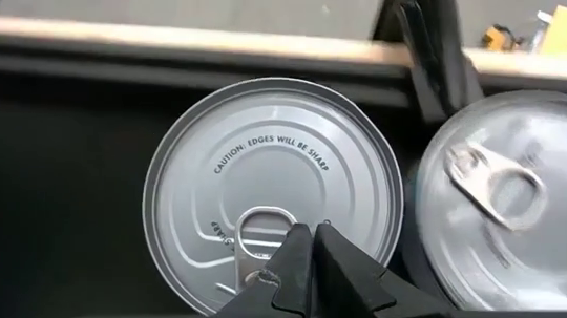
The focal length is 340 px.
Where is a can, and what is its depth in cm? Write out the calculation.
Position in the image: (273, 157)
Edge pixels: (144, 221), (392, 151)
Apparent span = sqrt((392 - 144)^2 + (221 - 151)^2) = 258 px
True span ≈ 8.6 cm
Depth = focal length * true span / apparent span = 340 * 8.6 / 258 = 11.3 cm
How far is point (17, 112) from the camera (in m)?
0.159
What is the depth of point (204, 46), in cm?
14.1
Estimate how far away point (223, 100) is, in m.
0.117
